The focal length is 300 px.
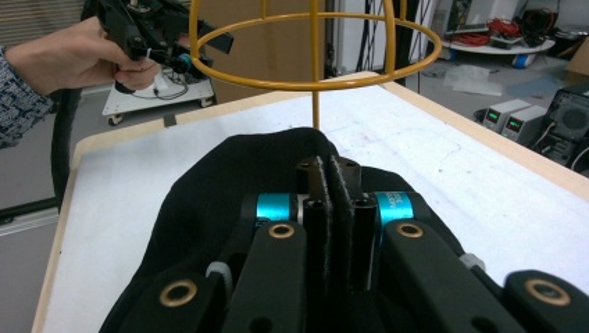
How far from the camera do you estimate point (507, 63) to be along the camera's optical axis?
8.090 ft

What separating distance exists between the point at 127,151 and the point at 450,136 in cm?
46.3

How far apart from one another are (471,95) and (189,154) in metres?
2.156

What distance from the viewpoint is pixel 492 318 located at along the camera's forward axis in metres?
0.046

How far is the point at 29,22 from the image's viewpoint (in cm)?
202.7

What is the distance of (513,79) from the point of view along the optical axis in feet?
7.226

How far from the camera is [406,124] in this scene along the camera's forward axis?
1.494 feet

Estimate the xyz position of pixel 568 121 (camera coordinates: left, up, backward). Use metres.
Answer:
(-1.091, 0.178, -1.193)

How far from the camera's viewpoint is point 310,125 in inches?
18.43

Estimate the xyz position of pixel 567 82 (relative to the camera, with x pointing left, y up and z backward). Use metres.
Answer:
(-1.913, 0.586, -2.103)

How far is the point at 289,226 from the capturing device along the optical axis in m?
0.071

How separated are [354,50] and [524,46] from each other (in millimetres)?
1484

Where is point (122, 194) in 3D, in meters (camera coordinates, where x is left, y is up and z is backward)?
(0.205, -0.035, -0.360)

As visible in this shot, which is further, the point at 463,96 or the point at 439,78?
the point at 439,78

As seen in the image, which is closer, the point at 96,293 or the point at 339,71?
the point at 96,293

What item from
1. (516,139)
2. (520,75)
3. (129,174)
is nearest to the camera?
(129,174)

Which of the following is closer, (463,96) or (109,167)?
(109,167)

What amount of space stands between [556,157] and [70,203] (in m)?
1.648

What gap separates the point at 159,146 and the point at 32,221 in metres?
1.217

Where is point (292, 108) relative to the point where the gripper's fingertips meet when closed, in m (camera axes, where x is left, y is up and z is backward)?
(0.012, 0.104, -0.404)

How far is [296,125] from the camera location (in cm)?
47.1

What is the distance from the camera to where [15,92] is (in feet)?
1.077

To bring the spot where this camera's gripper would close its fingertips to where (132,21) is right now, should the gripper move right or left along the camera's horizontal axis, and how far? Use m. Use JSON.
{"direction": "left", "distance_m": 0.167}

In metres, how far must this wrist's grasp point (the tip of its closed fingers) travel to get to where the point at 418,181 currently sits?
0.274

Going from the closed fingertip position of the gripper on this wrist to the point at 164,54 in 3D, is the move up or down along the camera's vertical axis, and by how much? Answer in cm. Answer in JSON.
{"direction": "up", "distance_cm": 11.5}

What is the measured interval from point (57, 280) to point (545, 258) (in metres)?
0.431

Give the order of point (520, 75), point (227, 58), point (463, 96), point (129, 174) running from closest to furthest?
point (129, 174) < point (227, 58) < point (463, 96) < point (520, 75)
